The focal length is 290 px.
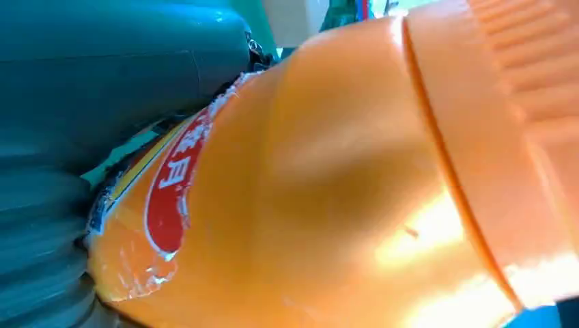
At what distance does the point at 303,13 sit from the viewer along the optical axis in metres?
0.711

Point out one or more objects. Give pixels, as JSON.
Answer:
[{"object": "bottle", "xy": [328, 192]}]

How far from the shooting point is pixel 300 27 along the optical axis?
0.736m
